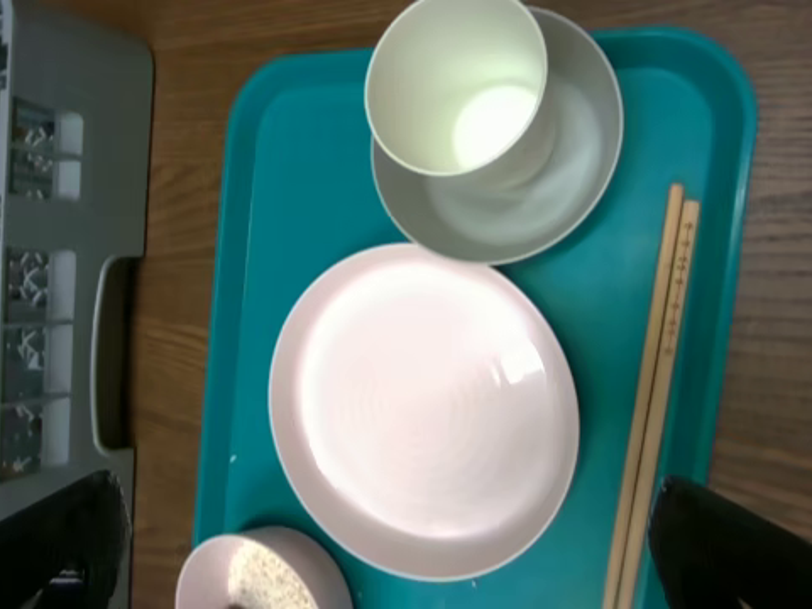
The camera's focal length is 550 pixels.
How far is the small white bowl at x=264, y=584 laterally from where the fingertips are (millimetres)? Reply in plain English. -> To line the gripper up with the small white bowl at x=264, y=584, it needs to move 82 mm to the left.
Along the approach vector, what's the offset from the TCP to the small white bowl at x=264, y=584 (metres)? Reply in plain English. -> Depth-wise, along the approach, the small white bowl at x=264, y=584 lies in front of the fingers by 0.180 m.
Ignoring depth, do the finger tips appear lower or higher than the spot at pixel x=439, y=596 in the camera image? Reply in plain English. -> In the camera image, the finger tips appear higher than the spot at pixel x=439, y=596.
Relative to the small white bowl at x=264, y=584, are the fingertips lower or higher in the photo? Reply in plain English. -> The fingertips are higher in the photo.
